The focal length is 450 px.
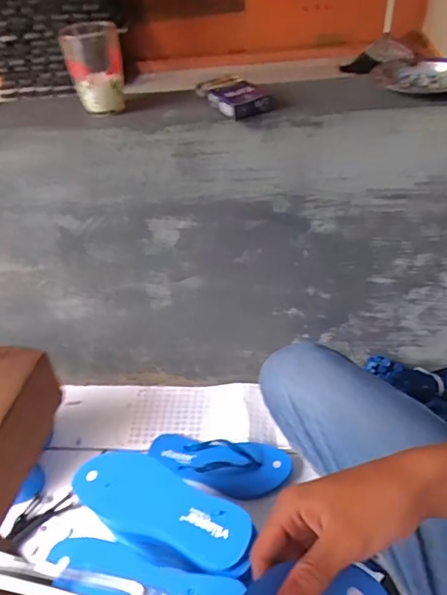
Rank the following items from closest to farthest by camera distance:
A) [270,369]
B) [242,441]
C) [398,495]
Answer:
[398,495]
[270,369]
[242,441]

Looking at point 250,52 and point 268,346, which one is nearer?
point 268,346

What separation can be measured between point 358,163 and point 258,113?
0.138 m

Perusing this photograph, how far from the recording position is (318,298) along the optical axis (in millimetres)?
710

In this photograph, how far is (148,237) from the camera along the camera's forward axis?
65.9 centimetres

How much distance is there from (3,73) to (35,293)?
5.312ft

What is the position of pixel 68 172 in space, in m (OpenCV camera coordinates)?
(-0.205, -0.167, 0.602)

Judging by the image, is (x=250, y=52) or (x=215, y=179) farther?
(x=250, y=52)

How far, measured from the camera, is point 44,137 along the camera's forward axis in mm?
572

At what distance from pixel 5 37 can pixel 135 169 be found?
169.1cm

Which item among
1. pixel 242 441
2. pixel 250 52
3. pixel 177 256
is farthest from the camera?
pixel 250 52

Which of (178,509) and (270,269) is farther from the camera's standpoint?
(270,269)

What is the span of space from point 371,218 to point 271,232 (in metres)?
0.133

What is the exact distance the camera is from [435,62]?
1.776 feet

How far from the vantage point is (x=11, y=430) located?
0.692 feet

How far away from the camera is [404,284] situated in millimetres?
670

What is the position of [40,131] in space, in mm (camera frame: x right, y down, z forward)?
(-229, -209, 569)

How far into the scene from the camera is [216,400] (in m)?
0.845

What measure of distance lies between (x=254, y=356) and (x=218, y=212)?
0.303 meters

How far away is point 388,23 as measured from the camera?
1615mm

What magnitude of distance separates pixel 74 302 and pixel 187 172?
1.051 feet

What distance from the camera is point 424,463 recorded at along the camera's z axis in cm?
31.6

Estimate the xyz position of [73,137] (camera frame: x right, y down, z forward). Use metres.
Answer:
(-0.188, -0.201, 0.568)
